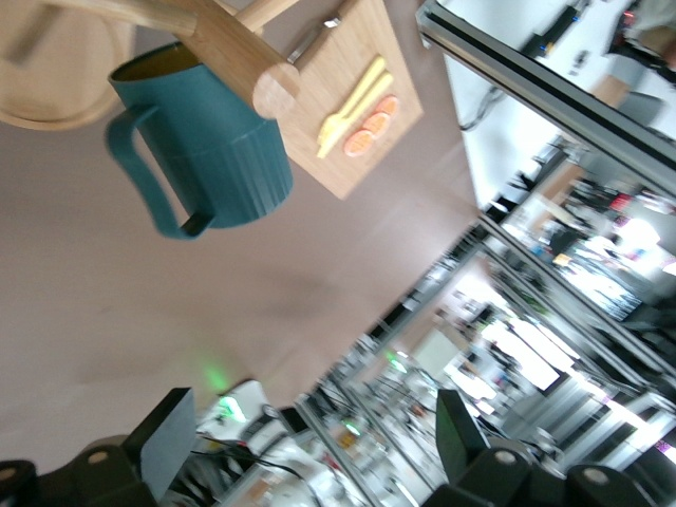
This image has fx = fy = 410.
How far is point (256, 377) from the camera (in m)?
1.289
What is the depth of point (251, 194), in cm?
25.0
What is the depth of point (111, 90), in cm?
39.7
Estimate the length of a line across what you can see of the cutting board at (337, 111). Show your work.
True size: about 23.6 cm
Edge pixels: (296, 161), (396, 42)
Size in pixels = sqrt((396 - 296)^2 + (161 - 42)^2) = 155 px
